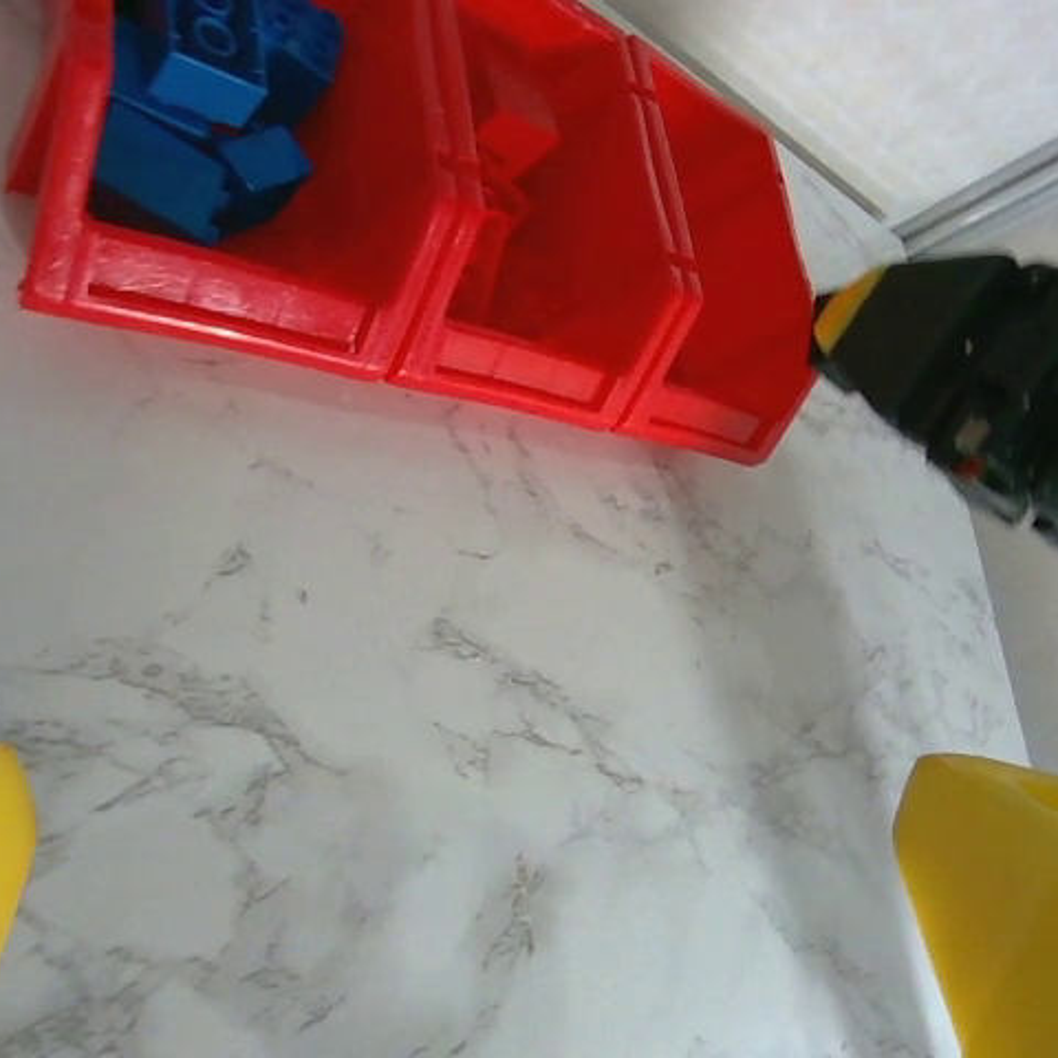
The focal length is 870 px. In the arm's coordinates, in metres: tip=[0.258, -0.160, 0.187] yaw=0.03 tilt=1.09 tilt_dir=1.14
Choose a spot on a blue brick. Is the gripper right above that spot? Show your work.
Blue brick: pixel (305, 38)
Where the gripper would land: (27, 842)
Error right in the picture ≈ 0.029 m
Error up in the picture ≈ 0.275 m
Picture right, in the arm's axes = (cos(yaw), sin(yaw)) = (cos(0.03), sin(0.03)) = (1.000, 0.030)
Picture up, in the arm's axes = (-sin(yaw), cos(yaw)) = (-0.030, 1.000)
Move = error right * picture right + error up * picture up = 0.029 * (1.000, 0.030) + 0.275 * (-0.030, 1.000) = (0.021, 0.276) m
New position = tip + move = (0.258, -0.160) + (0.021, 0.276) = (0.279, 0.116) m
Distance to move = sqrt(0.021^2 + 0.276^2) = 0.277 m
Lined up (within 0.02 m)? 0.277 >= 0.02, so no
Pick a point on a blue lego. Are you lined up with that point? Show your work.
Blue lego: pixel (206, 67)
Where the gripper would land: (27, 842)
Error right in the picture ≈ -0.007 m, after correcting for the viewing angle (in raw pixels, the point is right of the landing spot)
Error up in the picture ≈ 0.217 m
Picture right, in the arm's axes = (cos(yaw), sin(yaw)) = (cos(0.03), sin(0.03)) = (1.000, 0.030)
Picture up, in the arm's axes = (-sin(yaw), cos(yaw)) = (-0.030, 1.000)
Move = error right * picture right + error up * picture up = -0.007 * (1.000, 0.030) + 0.217 * (-0.030, 1.000) = (-0.014, 0.217) m
New position = tip + move = (0.258, -0.160) + (-0.014, 0.217) = (0.244, 0.057) m
Distance to move = sqrt((-0.014)^2 + 0.217^2) = 0.217 m
Lined up (within 0.02 m)? 0.217 >= 0.02, so no
